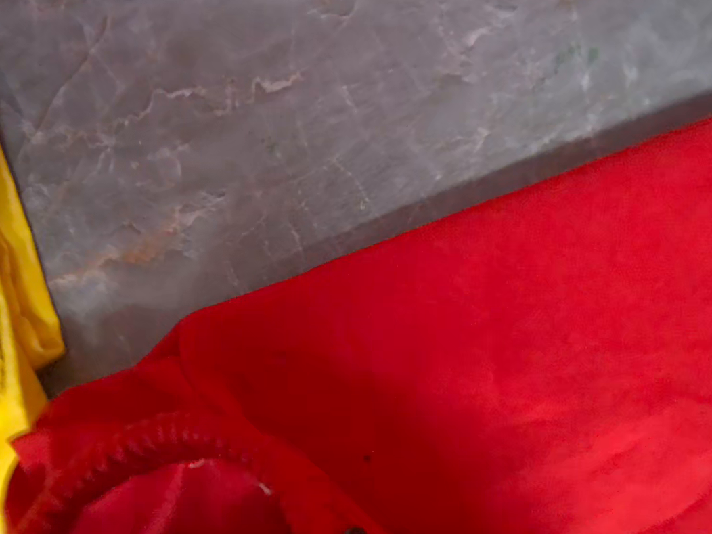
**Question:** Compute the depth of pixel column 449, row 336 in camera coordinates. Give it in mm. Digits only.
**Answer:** 134

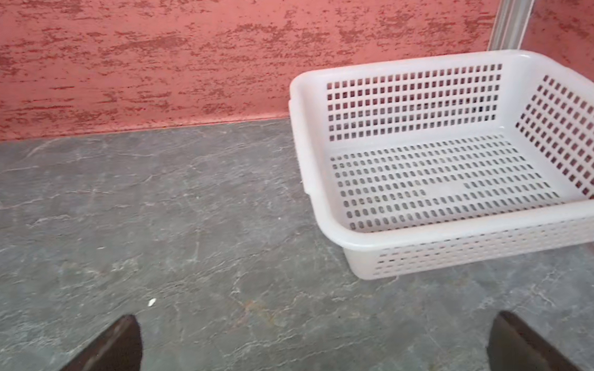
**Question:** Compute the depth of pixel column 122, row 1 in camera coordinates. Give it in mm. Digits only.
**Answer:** 461

